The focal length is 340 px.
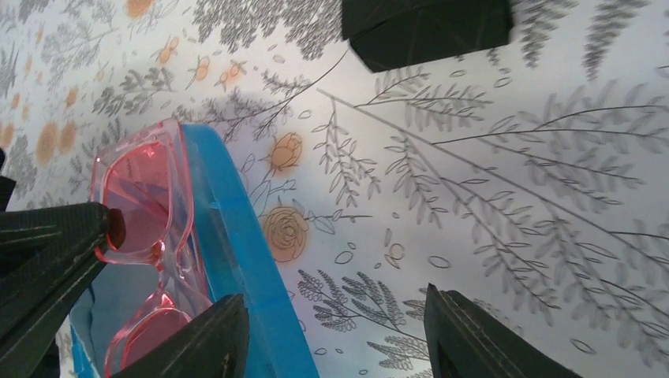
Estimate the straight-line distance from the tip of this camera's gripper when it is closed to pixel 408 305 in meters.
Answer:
0.04

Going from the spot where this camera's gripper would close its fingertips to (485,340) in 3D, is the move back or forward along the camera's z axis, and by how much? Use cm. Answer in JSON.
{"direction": "back", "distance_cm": 3.0}

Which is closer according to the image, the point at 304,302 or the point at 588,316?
the point at 588,316

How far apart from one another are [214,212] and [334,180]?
5.2cm

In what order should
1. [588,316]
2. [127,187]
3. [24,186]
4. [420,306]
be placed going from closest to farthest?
[588,316]
[420,306]
[127,187]
[24,186]

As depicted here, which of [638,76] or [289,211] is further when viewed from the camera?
[289,211]

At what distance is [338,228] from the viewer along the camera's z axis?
14.6 centimetres

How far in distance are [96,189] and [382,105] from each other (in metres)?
0.13

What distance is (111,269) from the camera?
13.8cm

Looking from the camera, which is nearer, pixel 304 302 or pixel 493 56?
pixel 493 56

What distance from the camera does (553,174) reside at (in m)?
0.11

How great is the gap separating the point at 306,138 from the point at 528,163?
9.4cm

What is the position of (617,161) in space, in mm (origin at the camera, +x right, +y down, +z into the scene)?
(85, -9, 101)

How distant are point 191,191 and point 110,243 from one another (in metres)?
0.04

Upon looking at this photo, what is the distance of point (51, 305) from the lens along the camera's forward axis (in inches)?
5.18

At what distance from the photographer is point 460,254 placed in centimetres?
11.9

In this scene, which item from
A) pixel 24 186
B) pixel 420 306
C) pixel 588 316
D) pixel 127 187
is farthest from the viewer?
pixel 24 186

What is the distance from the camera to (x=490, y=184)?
0.387ft

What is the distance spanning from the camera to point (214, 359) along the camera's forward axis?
0.07 meters

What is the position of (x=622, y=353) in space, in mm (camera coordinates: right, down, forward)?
(80, 46, 94)

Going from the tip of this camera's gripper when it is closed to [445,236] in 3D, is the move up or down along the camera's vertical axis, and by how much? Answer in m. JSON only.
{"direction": "up", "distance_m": 0.018}

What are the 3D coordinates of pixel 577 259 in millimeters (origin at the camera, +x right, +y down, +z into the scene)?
(74, 21, 102)

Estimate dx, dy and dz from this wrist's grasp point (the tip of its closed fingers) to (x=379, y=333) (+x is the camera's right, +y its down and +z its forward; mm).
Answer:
(15, 21, 35)

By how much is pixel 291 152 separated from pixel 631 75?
0.423 feet

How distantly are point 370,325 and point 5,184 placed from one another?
0.703 feet

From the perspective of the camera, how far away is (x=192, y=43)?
22.0cm

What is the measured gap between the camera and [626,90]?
10.2cm
